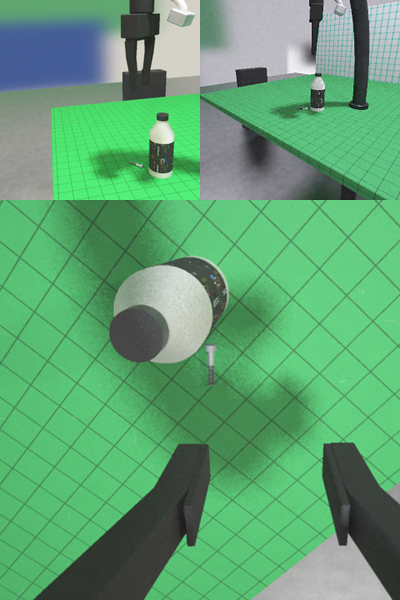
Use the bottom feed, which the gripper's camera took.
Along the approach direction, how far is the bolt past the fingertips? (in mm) 241 mm
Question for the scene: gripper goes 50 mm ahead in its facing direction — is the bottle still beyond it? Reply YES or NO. YES
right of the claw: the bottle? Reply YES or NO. NO
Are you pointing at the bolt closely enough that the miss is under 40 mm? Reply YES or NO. NO
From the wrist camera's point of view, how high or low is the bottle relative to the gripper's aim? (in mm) 40 mm up
